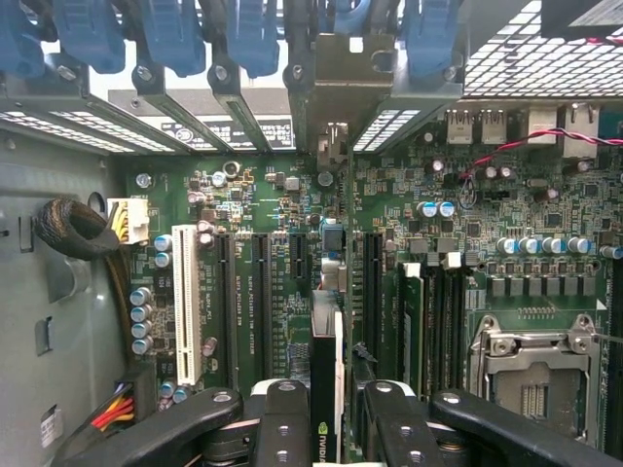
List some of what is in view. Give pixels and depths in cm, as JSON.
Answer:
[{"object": "blue latches", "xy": [165, 34], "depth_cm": 8.7}, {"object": "gpu", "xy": [322, 378], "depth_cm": 12.3}, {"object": "motherboard", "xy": [263, 195], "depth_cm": 21.3}]

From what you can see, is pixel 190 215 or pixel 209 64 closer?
pixel 209 64

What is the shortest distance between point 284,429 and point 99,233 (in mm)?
131

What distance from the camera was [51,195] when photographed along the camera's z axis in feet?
0.528

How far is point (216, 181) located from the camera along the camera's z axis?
0.212 m

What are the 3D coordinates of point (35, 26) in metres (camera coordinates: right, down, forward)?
(-0.068, -0.052, 0.094)

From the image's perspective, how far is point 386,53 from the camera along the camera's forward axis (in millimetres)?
97

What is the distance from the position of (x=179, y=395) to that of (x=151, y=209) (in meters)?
0.105

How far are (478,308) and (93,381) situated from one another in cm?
20.9

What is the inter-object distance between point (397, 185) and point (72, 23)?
0.538 feet

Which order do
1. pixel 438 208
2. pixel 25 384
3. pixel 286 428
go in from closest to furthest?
1. pixel 286 428
2. pixel 25 384
3. pixel 438 208

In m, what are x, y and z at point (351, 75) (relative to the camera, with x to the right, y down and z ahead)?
(0.011, -0.042, 0.098)

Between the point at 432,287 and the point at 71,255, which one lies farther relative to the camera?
the point at 432,287

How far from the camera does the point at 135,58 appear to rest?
3.92 inches

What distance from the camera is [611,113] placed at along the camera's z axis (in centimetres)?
20.3

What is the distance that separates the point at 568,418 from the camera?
222 millimetres

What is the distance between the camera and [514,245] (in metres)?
0.213

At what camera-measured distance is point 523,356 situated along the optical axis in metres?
0.216
